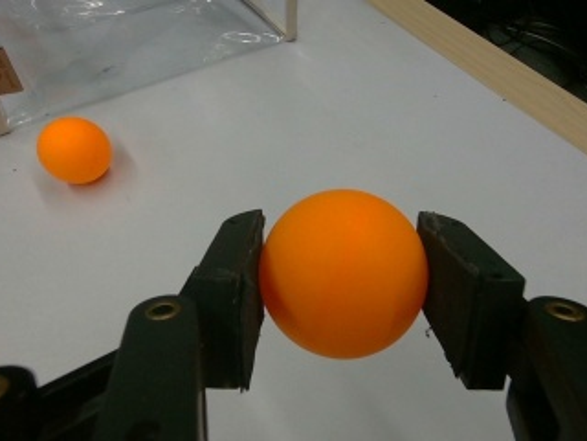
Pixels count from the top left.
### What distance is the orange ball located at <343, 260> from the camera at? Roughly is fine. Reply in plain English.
The camera is separated from the orange ball located at <343, 260> by 0.08 metres.

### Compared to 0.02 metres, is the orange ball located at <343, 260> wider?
yes

